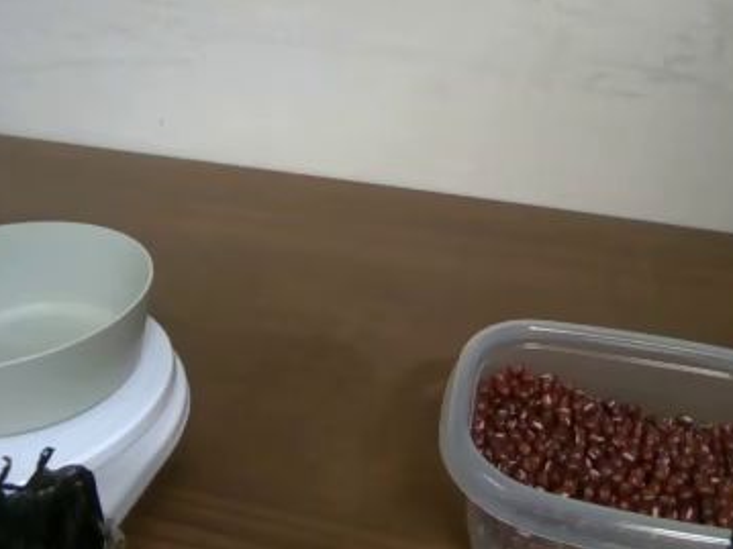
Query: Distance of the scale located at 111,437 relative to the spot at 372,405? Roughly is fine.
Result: 136 millimetres.
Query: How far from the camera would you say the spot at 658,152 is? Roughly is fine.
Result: 563 millimetres.
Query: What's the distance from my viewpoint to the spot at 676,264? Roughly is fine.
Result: 523 millimetres.
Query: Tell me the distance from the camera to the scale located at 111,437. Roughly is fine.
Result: 292 millimetres.
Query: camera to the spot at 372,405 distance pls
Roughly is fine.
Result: 370 millimetres.
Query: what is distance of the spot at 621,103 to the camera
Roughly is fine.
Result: 551 millimetres.
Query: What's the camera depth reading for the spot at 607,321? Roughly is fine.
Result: 448 millimetres.
